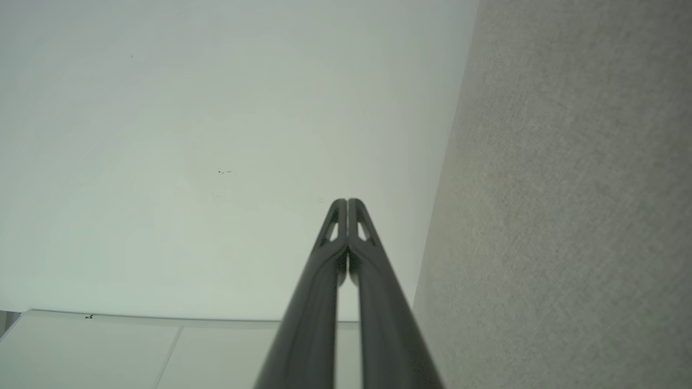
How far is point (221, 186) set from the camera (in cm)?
67.4

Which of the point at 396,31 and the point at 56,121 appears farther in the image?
the point at 56,121

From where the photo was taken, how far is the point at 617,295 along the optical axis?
0.417ft

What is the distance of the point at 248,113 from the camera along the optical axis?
1.947 ft

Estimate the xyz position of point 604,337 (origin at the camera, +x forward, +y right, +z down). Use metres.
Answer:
(0.133, 0.138, 0.078)

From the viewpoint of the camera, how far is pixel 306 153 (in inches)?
25.28

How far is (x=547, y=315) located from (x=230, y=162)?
648mm

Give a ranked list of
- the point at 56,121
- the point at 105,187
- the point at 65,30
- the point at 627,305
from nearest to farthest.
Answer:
the point at 627,305 → the point at 65,30 → the point at 56,121 → the point at 105,187

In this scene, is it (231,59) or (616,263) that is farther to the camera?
(231,59)

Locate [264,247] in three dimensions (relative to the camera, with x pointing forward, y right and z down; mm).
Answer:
(761, -234, 161)

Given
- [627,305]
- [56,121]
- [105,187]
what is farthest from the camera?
[105,187]

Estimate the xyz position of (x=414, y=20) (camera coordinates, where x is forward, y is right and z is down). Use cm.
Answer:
(50.0, 13.2, -32.9)

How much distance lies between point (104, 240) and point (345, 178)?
738mm

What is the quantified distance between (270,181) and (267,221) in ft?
0.386

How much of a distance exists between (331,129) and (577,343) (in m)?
0.547

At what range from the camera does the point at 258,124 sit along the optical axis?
0.605m

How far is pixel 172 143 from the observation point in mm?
619

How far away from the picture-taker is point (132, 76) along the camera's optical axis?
54.4 cm

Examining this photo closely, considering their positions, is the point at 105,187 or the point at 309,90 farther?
the point at 105,187

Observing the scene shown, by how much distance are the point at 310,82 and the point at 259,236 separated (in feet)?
1.431

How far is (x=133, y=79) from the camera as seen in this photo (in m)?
0.546

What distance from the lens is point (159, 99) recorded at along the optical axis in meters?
0.569

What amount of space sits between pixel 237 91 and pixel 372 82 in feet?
0.957
